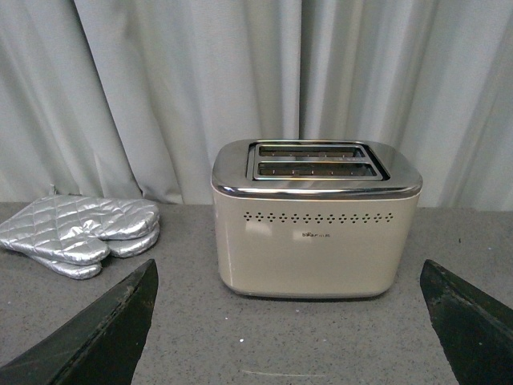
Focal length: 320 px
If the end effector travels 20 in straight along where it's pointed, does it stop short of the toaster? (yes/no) No
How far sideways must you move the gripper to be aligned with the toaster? Right 2.2 in
